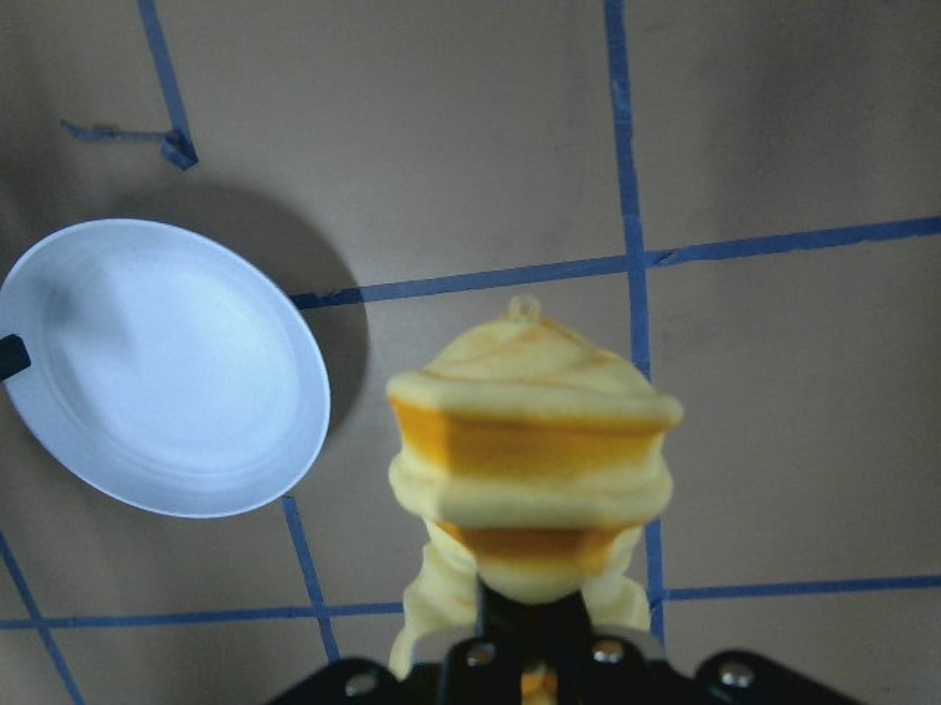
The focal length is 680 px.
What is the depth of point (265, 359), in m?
0.433
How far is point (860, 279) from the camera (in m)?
0.379
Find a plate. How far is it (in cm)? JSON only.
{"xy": [174, 385], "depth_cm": 44.7}
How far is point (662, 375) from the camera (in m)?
0.413
